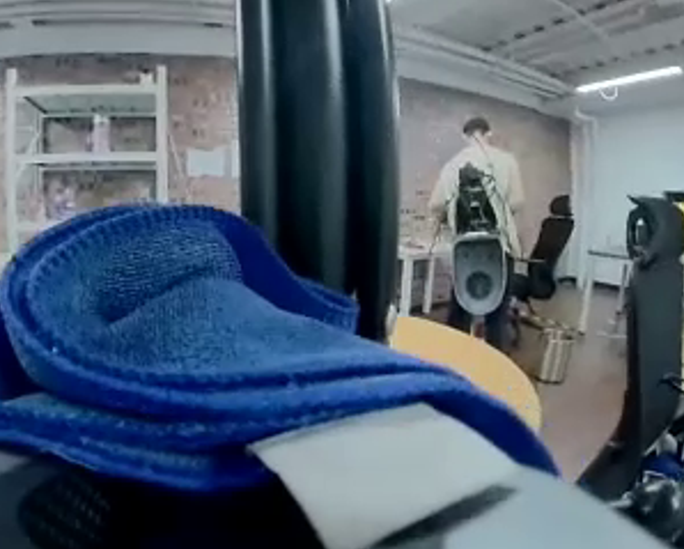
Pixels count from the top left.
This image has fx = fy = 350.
Query: Camera distance of the surface at (166, 26)? Round it.
Result: Depth: 2.0 m.
Query: Which has the lower depth value, the surface at (65, 127) or the surface at (510, 143)?
Result: Closer: the surface at (65, 127)
Query: How far is the surface at (510, 143) located from the surface at (444, 74)? Round it.
Result: Straight line: 1.2 m.
Query: What's the depth to the surface at (182, 72)? Round it.
Result: I'd say 2.1 m.
Query: How far is the surface at (67, 210) from me, looking through this camera? Round it.
Result: Estimated at 1.5 m.
Query: The surface at (444, 74) — depth? Round it.
Result: Around 3.3 m.
Query: Camera distance of the surface at (428, 129)? Round it.
Result: I'd estimate 3.3 m.
